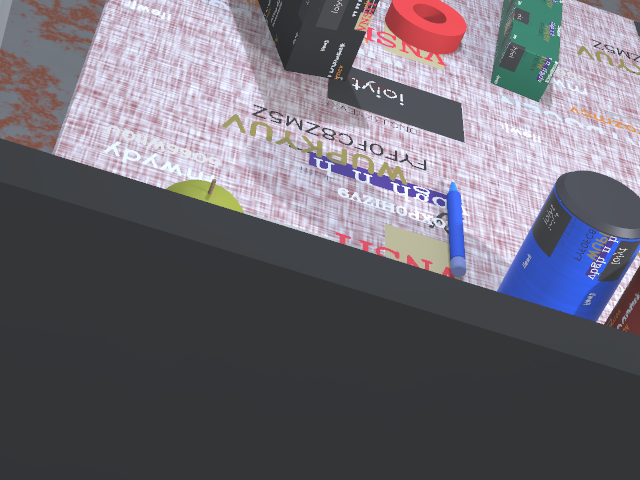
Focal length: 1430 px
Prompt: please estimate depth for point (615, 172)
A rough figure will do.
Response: 1192 millimetres

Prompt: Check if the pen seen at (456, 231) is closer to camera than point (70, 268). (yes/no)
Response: No

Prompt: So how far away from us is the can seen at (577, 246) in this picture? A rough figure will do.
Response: 876 millimetres

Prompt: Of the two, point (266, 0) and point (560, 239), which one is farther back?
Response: Point (266, 0)

